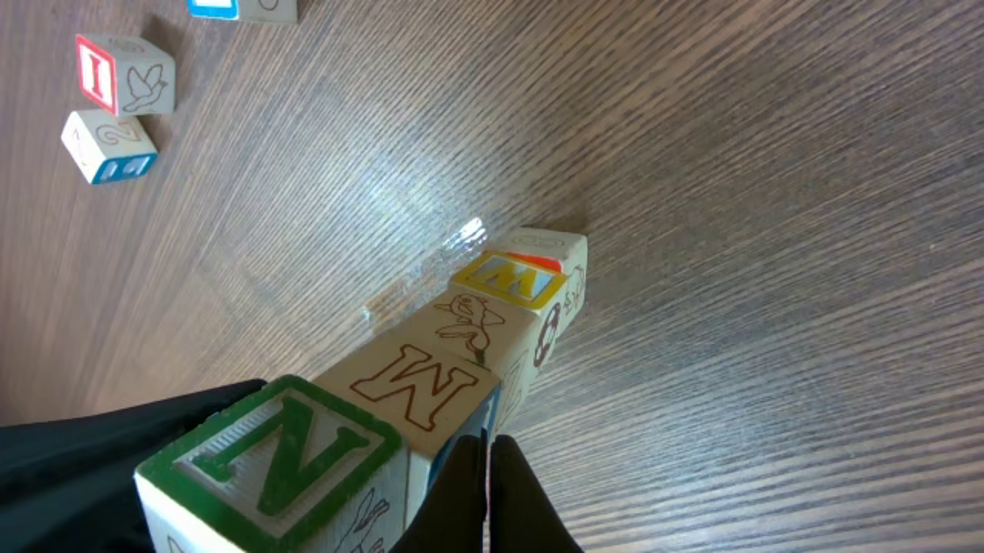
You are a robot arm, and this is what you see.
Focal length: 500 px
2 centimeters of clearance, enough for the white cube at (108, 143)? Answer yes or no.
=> No
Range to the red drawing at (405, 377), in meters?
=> About 0.103 meters
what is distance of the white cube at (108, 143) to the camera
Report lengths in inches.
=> About 10.7 inches
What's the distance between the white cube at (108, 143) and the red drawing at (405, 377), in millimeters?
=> About 273 millimeters
